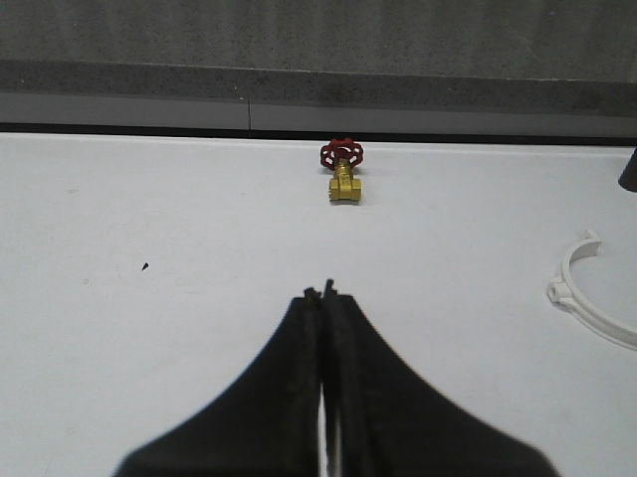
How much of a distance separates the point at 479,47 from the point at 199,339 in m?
0.53

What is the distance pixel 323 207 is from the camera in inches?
21.38

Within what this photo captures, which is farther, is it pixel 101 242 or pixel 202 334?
pixel 101 242

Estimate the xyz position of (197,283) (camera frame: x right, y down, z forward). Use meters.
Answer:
(-0.112, 0.062, 0.448)

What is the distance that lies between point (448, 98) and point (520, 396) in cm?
37.0

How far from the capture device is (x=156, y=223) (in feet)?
1.67

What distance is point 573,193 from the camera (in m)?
0.58

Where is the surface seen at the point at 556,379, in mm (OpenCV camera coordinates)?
(188, 129, 389)

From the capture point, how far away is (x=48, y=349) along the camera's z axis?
38.8 cm

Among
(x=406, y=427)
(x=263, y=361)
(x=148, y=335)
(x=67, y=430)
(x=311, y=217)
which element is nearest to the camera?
(x=406, y=427)

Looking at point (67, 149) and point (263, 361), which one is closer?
point (263, 361)

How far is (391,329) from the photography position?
0.42 m

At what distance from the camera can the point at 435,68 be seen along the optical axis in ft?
1.99

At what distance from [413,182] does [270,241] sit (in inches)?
7.79

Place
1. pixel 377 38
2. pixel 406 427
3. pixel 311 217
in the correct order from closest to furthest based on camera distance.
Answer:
pixel 406 427
pixel 311 217
pixel 377 38

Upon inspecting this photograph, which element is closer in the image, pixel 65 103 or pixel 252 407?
pixel 252 407

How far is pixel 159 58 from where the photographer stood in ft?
1.93

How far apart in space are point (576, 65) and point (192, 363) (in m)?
0.58

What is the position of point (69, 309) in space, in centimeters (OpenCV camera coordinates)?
(-21.3, 7.9, 41.9)

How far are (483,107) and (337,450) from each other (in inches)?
23.59

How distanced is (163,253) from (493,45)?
0.51 m

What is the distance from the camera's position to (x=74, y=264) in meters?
0.46

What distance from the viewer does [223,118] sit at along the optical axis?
62.8cm
